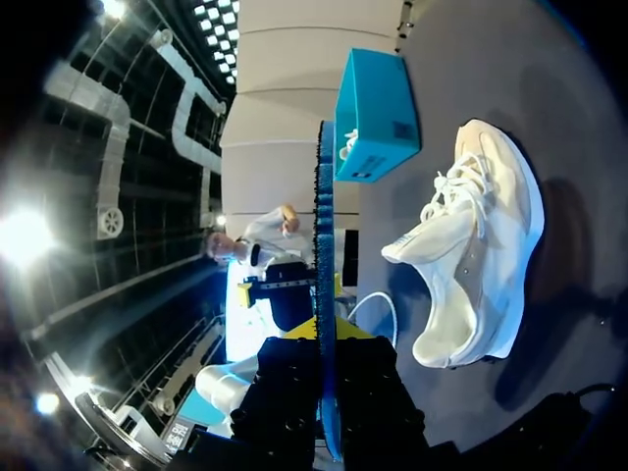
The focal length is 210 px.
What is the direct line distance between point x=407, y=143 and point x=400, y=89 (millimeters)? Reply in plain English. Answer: They're about 149 millimetres apart.
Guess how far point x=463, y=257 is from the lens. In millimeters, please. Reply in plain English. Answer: Roughly 142 millimetres from the viewpoint.
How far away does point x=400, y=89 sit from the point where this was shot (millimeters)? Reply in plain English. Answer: 365 millimetres from the camera.
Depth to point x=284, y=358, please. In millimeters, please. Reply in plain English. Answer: The depth is 73 millimetres.
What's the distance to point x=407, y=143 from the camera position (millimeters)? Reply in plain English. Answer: Point x=407, y=143 sits about 376 millimetres away.
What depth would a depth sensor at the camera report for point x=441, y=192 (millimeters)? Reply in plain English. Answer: Around 197 millimetres.
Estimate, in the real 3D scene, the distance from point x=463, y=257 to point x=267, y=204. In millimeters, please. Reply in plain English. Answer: Roughly 1934 millimetres in a straight line.
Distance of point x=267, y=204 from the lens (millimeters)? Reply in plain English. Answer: 1910 millimetres, roughly.
